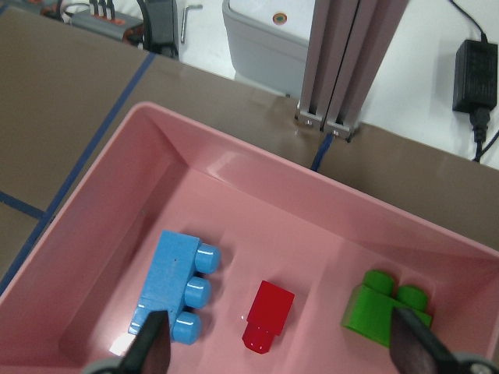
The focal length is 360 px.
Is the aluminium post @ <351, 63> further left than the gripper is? no
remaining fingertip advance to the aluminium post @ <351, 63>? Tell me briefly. 15.4 cm in the pointing direction.
